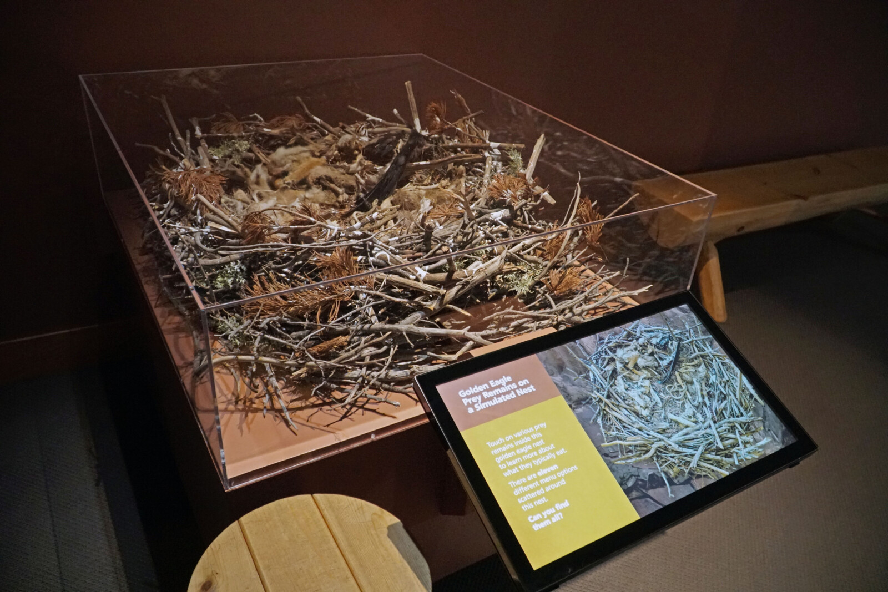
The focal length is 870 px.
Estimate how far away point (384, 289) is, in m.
1.586
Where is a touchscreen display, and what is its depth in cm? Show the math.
Location: (608, 428)
Endpoints: (478, 463), (757, 393)
Size in pixels = sqrt((757 - 478)**2 + (463 - 393)**2) = 288 px
Actual size ~ 51.0 cm
Distance from the camera = focal length * actual size / size in pixels = 870 * 51.0 / 288 = 154.1 cm
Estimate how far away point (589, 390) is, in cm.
157.5
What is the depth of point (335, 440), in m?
1.561
